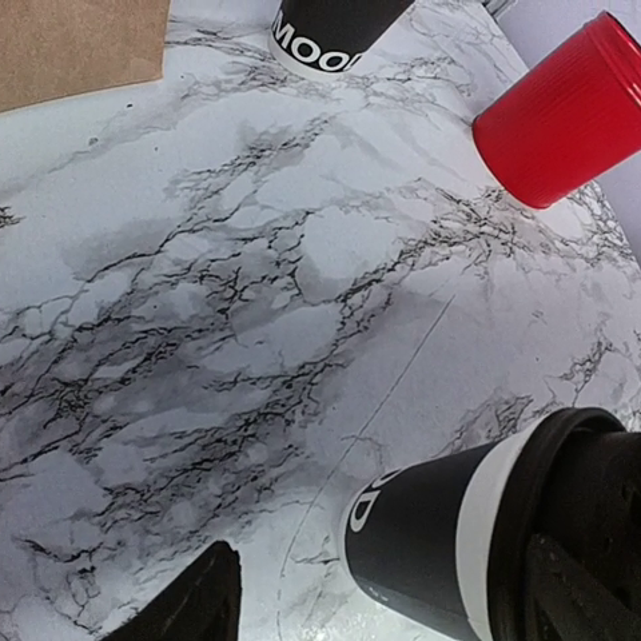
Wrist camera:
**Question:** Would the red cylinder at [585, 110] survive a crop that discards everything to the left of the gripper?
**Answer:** yes

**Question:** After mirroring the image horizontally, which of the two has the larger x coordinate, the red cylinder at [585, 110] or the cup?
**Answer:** the cup

